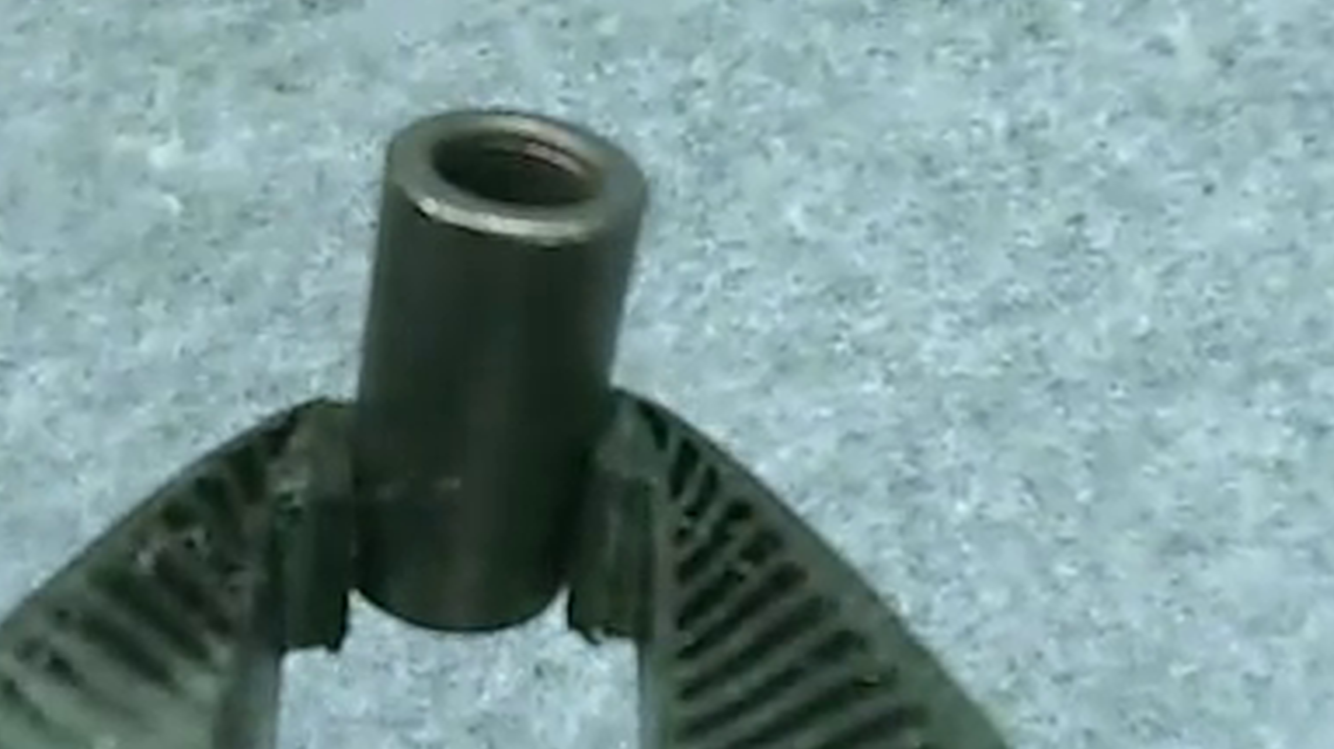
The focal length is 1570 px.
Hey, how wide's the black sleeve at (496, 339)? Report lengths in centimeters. 1.8 centimeters
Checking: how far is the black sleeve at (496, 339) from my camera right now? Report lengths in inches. 4.2 inches
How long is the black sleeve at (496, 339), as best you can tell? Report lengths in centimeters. 4.0 centimeters
